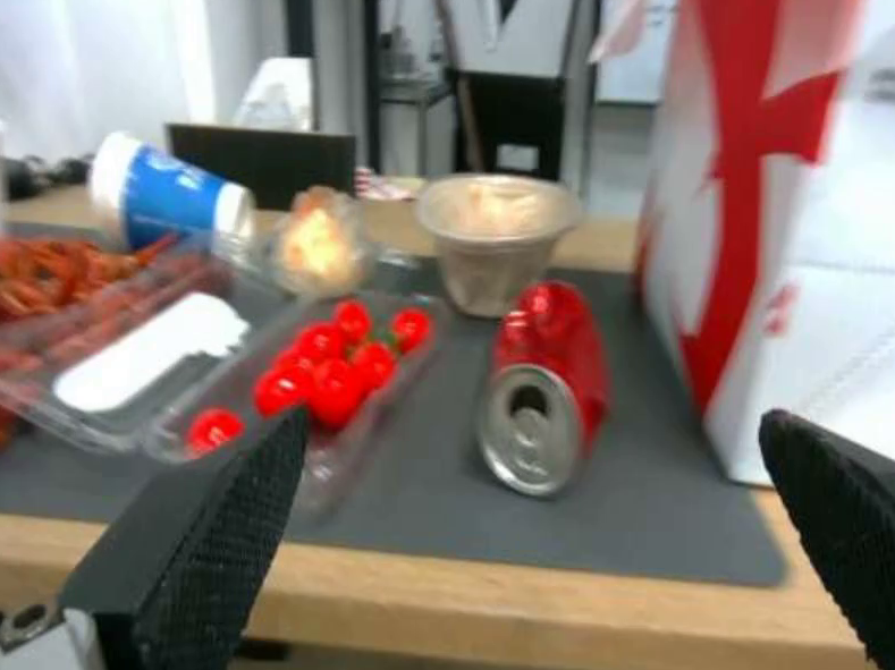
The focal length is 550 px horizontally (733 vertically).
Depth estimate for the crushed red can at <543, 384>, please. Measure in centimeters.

Roughly 27.5 cm

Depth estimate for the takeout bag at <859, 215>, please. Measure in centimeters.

Roughly 25.8 cm

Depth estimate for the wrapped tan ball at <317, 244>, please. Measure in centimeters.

Roughly 47.9 cm

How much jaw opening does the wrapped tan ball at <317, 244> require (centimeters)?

Roughly 8.0 cm

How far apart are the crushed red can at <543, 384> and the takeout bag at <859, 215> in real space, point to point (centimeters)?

Roughly 15.9 cm

